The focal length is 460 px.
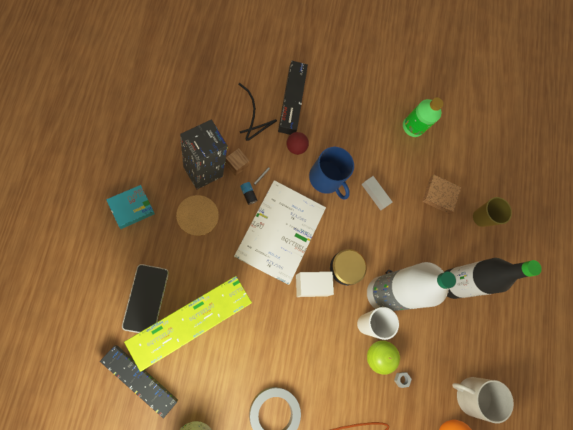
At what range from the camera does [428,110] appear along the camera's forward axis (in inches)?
45.67

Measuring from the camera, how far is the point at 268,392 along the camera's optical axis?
1010 millimetres

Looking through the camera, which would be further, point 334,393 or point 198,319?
point 334,393

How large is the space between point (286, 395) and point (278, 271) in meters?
0.277

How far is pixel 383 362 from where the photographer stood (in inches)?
40.52

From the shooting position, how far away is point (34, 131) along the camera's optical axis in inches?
42.57

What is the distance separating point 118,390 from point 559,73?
59.43 inches

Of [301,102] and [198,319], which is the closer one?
[198,319]

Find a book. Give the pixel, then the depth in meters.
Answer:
(280, 232), 1.118 meters

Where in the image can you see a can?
(348, 267)

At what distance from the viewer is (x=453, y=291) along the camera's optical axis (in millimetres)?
1119

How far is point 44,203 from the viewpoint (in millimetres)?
1045

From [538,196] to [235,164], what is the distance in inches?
33.67

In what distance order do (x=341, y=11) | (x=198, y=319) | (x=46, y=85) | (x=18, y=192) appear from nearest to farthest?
(x=198, y=319), (x=18, y=192), (x=46, y=85), (x=341, y=11)

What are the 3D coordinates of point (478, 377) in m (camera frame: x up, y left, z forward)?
(-0.399, -0.471, 1.130)

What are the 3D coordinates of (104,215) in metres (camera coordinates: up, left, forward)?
(-0.001, 0.420, 1.063)

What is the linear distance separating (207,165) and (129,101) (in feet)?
1.040

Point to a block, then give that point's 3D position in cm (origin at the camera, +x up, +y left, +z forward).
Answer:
(314, 284), at (-15.9, -6.5, 106.1)

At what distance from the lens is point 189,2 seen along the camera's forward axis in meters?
1.241

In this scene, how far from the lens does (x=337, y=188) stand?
3.789ft
